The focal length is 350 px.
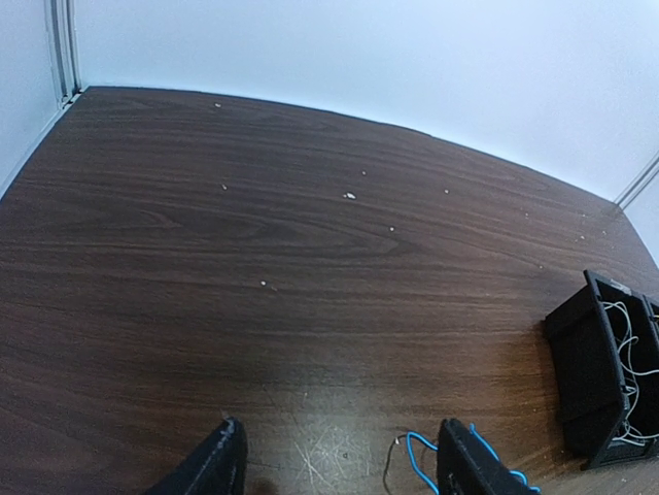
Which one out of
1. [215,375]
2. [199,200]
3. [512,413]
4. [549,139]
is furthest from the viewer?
[549,139]

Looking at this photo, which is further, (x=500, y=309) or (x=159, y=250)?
(x=500, y=309)

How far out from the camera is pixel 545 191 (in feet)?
1.731

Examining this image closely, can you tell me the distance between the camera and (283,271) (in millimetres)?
274

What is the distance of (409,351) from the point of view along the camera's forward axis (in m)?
0.262

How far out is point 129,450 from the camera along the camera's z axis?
16.1 centimetres

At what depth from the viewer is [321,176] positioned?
1.186ft

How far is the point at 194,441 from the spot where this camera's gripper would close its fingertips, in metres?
0.137

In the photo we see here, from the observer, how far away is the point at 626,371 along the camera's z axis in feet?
0.895

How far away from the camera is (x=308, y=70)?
434 millimetres

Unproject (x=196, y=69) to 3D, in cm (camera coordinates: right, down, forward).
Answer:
(-20.0, -26.4, 40.8)

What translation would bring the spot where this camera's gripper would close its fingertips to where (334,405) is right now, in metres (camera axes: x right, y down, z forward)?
(-0.004, 0.047, 0.127)

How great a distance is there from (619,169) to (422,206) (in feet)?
2.061

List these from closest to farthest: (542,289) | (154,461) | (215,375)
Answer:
(154,461) → (215,375) → (542,289)

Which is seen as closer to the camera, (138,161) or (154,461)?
(154,461)

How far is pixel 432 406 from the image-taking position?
0.238 meters

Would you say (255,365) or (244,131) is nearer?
(255,365)

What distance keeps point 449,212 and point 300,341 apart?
0.243m

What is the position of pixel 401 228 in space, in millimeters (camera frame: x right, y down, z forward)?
(63, -30, 347)

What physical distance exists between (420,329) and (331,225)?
0.408ft

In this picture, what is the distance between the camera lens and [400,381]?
0.245 metres

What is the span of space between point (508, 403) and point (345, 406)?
0.482 ft

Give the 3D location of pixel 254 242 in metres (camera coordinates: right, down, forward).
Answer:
(-0.070, -0.013, 0.283)

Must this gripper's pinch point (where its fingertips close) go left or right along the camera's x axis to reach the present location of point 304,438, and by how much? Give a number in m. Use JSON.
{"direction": "left", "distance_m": 0.023}

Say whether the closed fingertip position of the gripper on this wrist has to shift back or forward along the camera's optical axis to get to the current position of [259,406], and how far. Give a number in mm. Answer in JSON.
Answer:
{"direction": "forward", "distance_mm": 112}

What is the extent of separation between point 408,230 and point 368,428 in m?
0.201
